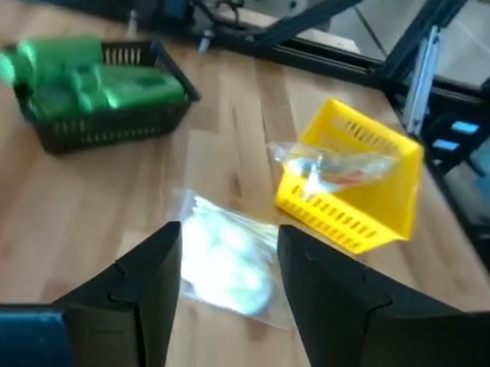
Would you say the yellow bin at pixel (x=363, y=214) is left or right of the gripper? right
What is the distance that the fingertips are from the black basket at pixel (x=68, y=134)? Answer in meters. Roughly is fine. about 0.22 meters
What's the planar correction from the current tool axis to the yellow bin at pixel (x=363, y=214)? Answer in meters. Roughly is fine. 0.12 meters right; 0.06 meters down
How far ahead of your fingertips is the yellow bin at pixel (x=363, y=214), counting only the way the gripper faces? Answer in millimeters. about 142 millimeters
